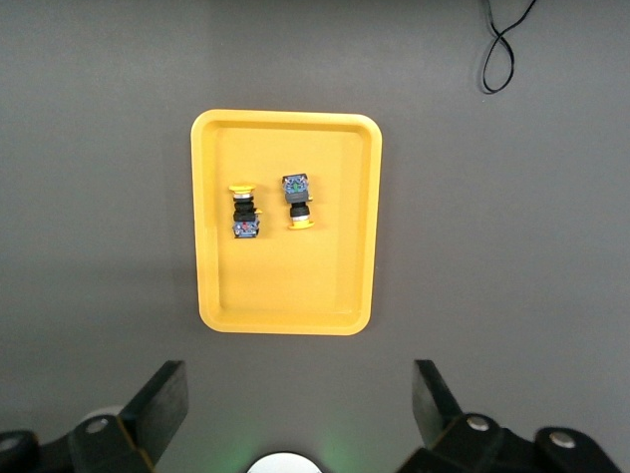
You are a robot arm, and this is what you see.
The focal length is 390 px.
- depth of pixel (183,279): 62.0 cm
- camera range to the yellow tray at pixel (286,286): 62.1 cm
